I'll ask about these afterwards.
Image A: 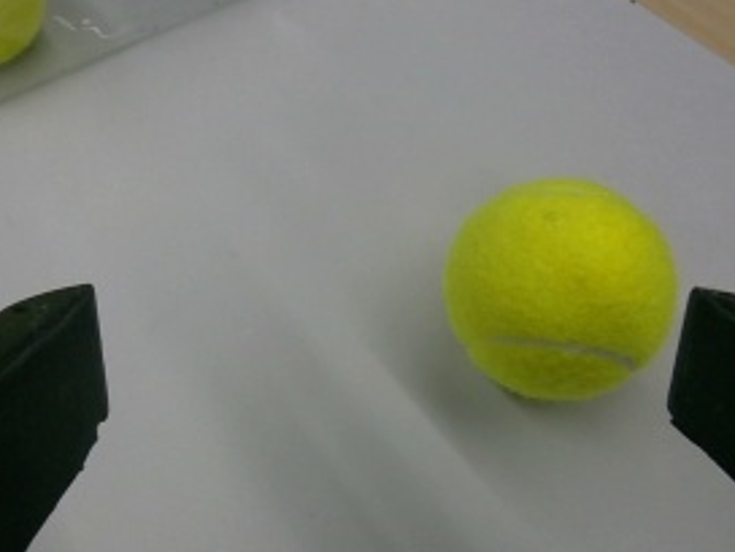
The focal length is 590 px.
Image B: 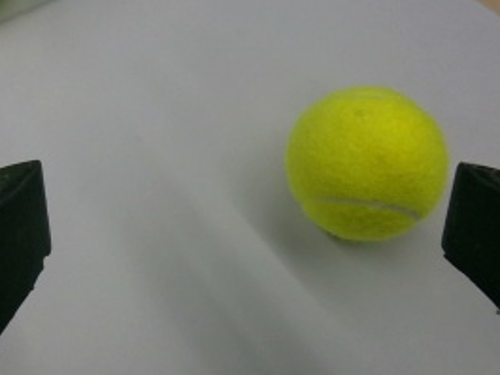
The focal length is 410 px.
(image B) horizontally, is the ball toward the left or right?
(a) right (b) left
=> (a) right
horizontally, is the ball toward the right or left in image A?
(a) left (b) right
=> (b) right
